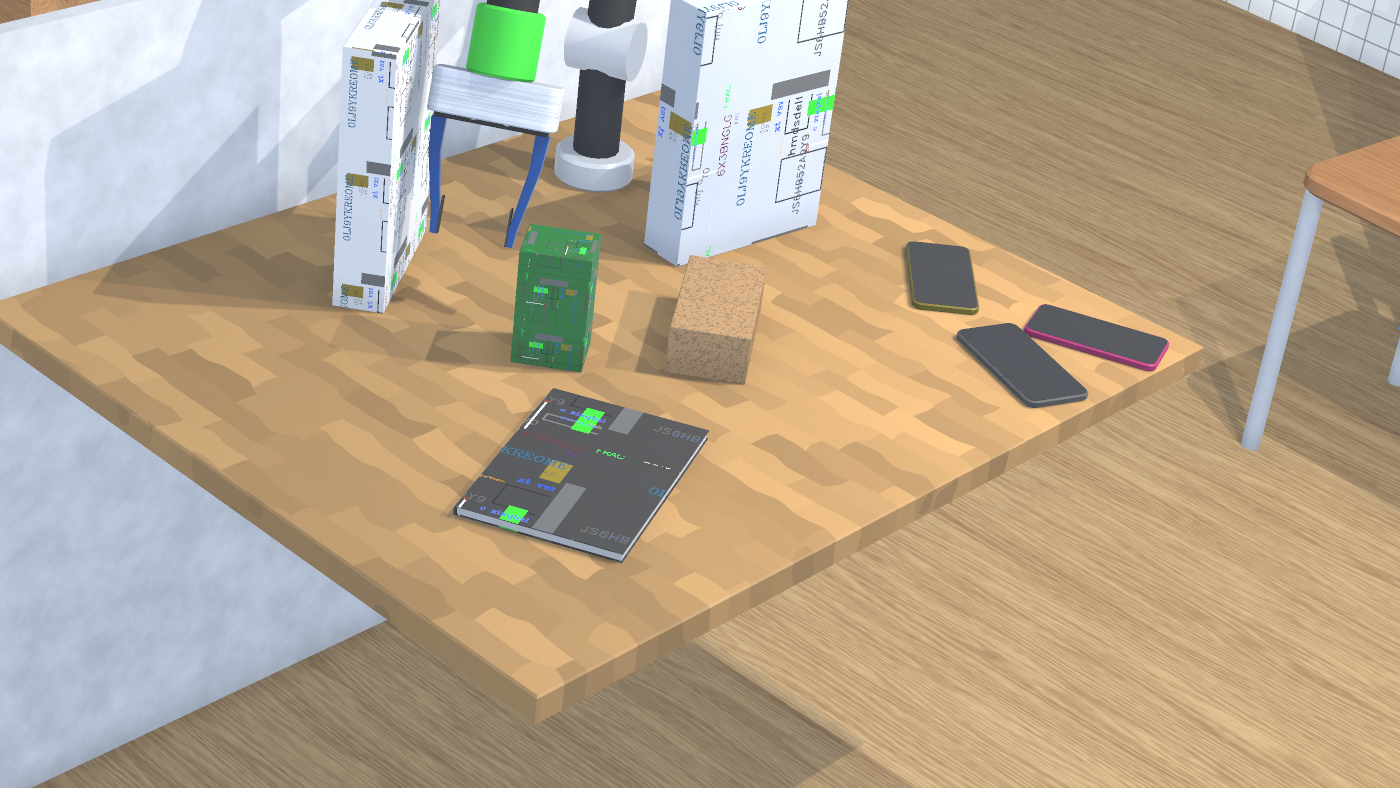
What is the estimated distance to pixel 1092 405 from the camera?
2.54 metres

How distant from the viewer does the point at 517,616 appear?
2118 mm

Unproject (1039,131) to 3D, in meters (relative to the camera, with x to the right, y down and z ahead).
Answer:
(0.645, -0.499, 4.753)

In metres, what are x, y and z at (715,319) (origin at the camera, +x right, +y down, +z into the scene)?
(0.015, -0.074, 2.498)

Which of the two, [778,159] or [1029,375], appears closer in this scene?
[1029,375]

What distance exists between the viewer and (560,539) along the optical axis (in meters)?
2.22

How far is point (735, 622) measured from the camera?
10.704 ft

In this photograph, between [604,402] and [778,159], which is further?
[778,159]

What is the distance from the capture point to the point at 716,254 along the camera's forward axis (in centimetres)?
273.6

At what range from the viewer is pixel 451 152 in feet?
9.52

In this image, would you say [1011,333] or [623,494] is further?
[1011,333]

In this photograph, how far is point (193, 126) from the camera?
8.514 ft

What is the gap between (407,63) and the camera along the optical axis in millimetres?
2460

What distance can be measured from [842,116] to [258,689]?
2.06 m

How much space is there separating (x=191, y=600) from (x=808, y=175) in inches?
34.10

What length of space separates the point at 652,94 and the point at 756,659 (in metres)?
0.73

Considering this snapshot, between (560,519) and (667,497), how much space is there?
0.387ft
